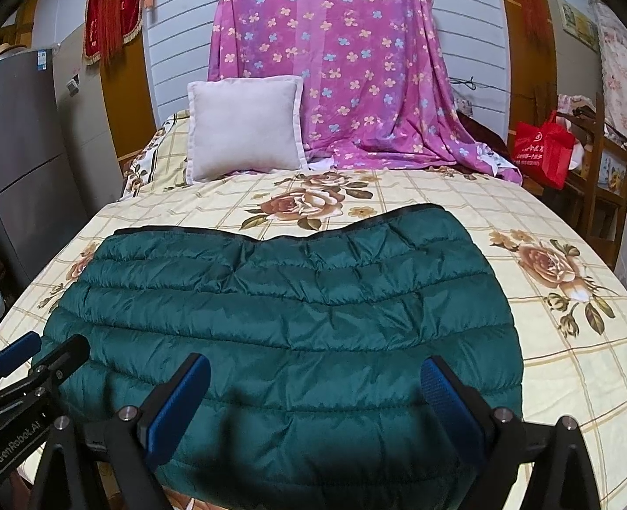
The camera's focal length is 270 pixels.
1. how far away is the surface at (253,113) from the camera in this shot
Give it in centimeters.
About 79.2cm from the camera.
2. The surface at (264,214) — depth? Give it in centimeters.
About 53.5cm from the camera.
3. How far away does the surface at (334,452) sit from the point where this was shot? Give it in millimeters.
The camera is 111mm from the surface at (334,452).
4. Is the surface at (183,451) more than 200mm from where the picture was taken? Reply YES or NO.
NO
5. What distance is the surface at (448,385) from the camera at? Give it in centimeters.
Looks like 8.2cm.
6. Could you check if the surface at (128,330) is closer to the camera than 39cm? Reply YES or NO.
YES
